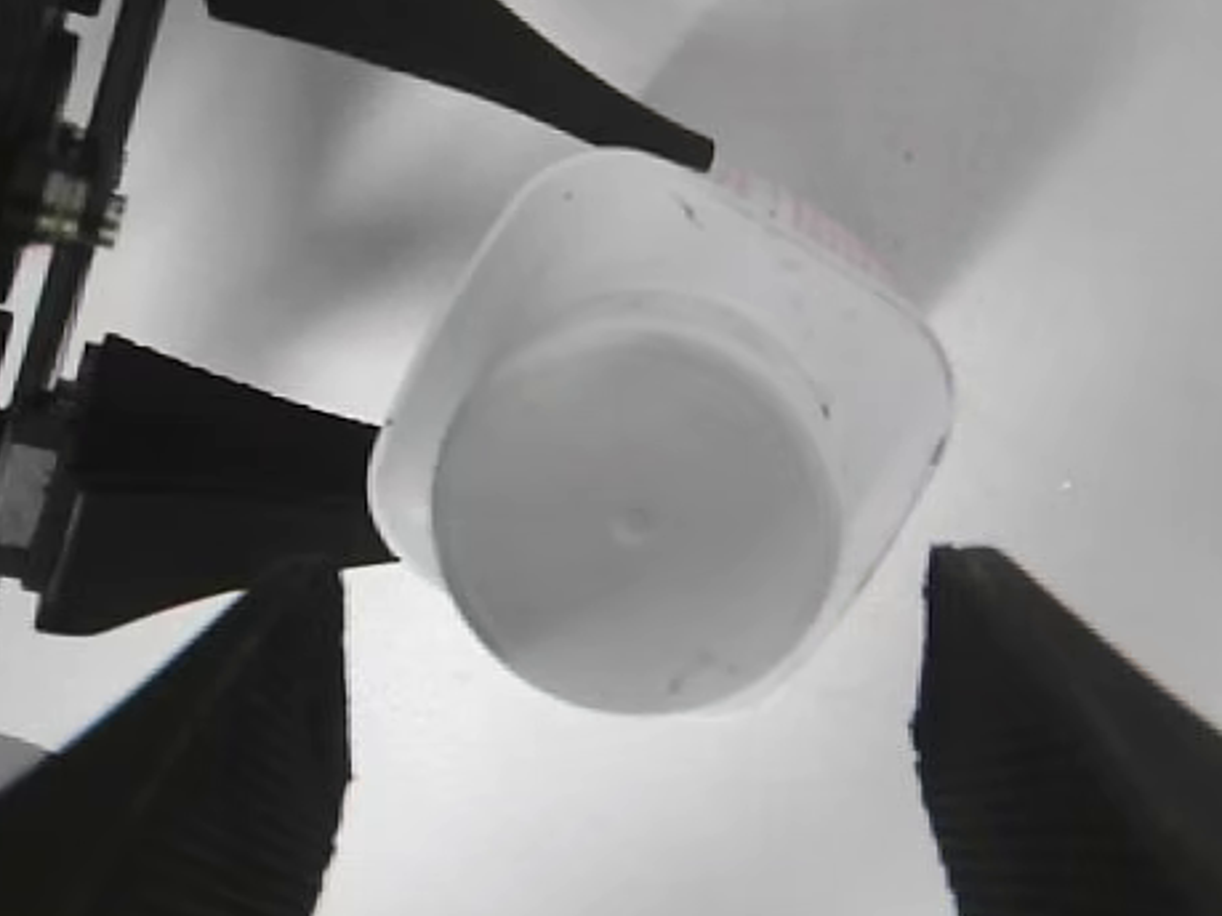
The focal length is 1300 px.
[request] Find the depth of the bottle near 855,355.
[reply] ~14.2 centimetres
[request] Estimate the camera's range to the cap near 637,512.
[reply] ~12.0 centimetres
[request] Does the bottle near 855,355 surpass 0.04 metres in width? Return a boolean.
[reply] True
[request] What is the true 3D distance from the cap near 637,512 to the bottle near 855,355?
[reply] ~3.5 centimetres
